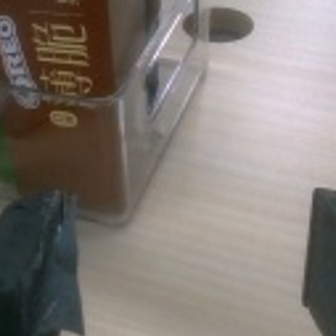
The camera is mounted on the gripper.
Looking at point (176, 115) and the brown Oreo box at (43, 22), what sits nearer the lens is the brown Oreo box at (43, 22).
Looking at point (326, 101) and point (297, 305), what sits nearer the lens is point (297, 305).
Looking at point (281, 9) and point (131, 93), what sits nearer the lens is point (131, 93).
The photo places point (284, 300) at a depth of 24.7 cm.
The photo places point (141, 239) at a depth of 27.2 cm.
